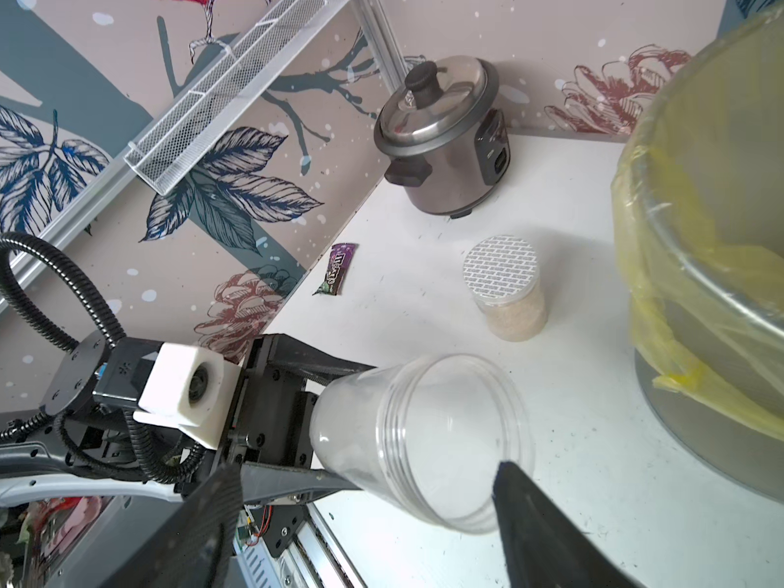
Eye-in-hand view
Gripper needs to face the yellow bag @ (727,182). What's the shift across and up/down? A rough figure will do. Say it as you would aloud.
right two hundred ninety-two millimetres, up forty-one millimetres
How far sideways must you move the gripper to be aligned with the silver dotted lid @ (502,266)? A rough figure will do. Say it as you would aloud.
right one hundred fifty-four millimetres
